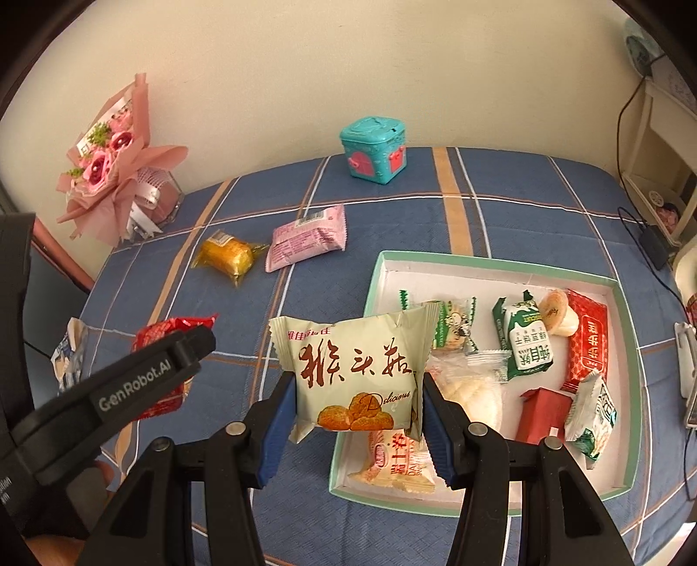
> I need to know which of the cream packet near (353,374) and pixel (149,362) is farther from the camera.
The cream packet near (353,374)
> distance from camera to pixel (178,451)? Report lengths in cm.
6.3 centimetres
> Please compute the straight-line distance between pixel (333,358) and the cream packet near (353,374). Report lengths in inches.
0.4 inches
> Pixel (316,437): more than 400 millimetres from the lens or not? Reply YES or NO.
NO
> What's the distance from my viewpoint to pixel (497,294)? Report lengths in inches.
9.8 inches
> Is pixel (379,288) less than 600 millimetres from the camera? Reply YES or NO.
YES
